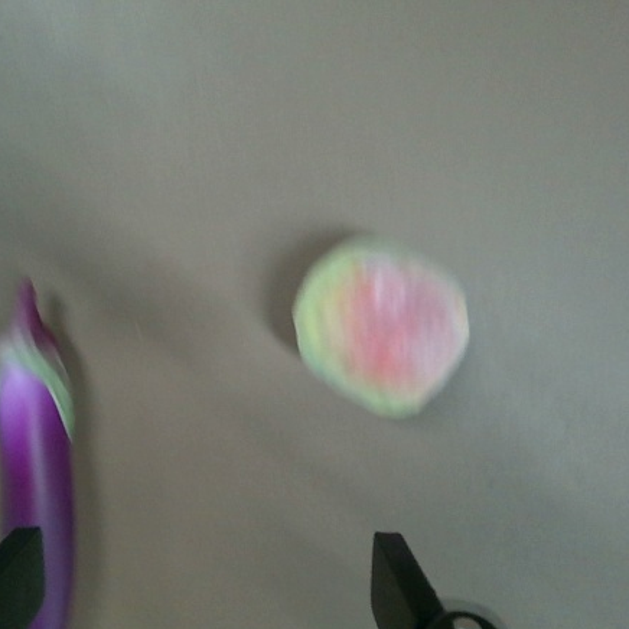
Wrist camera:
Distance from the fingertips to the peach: 12 cm.
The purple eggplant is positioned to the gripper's left.
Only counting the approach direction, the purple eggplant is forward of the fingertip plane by 11 cm.
